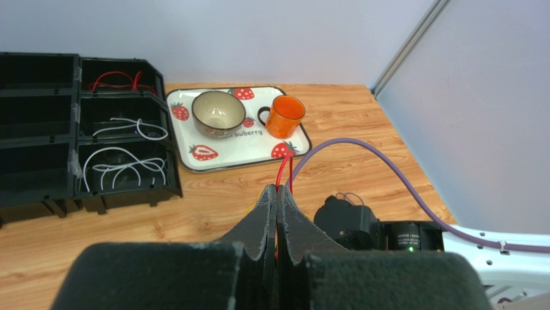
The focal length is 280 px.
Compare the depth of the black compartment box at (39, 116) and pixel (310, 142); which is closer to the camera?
the black compartment box at (39, 116)
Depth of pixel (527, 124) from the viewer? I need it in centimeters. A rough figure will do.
67cm
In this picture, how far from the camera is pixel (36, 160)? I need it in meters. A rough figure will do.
0.51m
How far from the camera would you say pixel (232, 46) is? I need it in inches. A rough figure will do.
29in
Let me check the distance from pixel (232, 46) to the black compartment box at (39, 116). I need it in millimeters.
461mm
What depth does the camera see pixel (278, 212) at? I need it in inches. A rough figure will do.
4in
